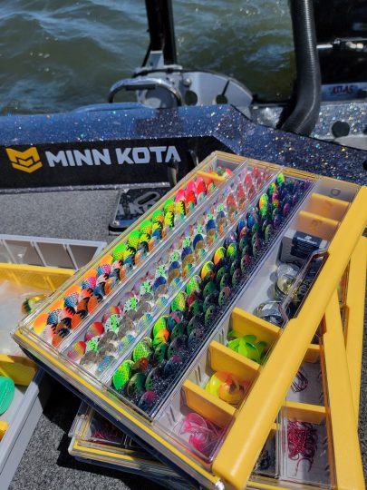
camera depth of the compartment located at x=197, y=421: 54 centimetres
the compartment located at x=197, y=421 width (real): 6 centimetres
